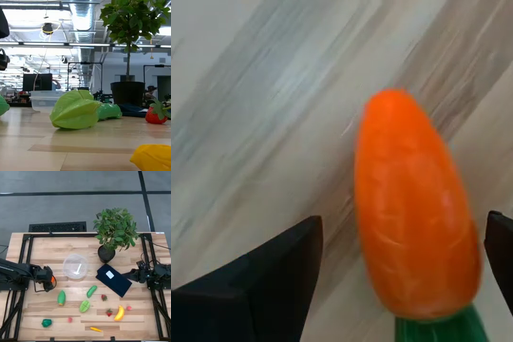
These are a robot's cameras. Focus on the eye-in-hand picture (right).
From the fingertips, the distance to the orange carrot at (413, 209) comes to 0.8 in.
